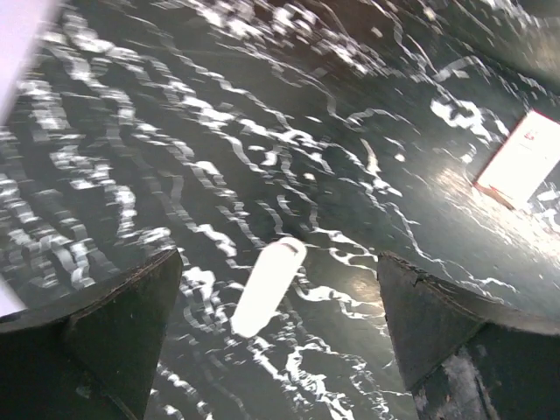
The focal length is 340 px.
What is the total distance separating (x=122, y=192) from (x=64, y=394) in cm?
40.4

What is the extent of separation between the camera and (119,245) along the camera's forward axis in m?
0.438

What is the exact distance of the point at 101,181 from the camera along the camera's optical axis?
0.448m

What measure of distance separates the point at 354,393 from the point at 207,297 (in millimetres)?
188

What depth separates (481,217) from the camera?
0.304m

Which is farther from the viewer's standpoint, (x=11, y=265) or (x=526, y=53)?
(x=11, y=265)

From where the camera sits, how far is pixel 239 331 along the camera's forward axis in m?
0.342

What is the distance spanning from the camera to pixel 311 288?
35.6 centimetres

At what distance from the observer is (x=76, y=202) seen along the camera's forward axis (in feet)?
1.517

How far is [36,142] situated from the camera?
0.488 metres

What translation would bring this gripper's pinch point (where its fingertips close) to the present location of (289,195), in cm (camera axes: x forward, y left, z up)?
(21.4, -1.0, 3.8)

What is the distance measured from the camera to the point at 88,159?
455 millimetres

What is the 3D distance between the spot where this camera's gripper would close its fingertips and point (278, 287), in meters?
0.183

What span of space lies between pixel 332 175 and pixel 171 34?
0.266m

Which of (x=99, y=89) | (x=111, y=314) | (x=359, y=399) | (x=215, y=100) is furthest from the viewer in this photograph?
(x=99, y=89)

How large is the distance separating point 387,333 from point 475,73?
0.256m

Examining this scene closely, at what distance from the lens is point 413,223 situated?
32.3 centimetres

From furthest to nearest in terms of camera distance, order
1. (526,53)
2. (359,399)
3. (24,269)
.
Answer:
(24,269), (359,399), (526,53)

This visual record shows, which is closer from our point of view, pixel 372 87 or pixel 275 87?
pixel 372 87

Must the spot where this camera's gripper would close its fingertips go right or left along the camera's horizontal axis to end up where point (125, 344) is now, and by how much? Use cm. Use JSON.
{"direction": "left", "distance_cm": 4.3}

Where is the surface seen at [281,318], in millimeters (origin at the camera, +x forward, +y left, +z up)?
(366, 0, -113)

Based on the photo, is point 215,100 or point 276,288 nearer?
point 276,288

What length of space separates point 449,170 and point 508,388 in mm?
282

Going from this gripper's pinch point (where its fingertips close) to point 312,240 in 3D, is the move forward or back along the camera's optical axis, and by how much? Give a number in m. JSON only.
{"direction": "forward", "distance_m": 0.206}

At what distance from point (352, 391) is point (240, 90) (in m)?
0.341

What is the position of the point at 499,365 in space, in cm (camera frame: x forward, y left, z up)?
(6.6, -4.3, -3.0)

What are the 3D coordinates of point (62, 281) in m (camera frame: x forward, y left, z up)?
(0.472, 0.305, -0.095)
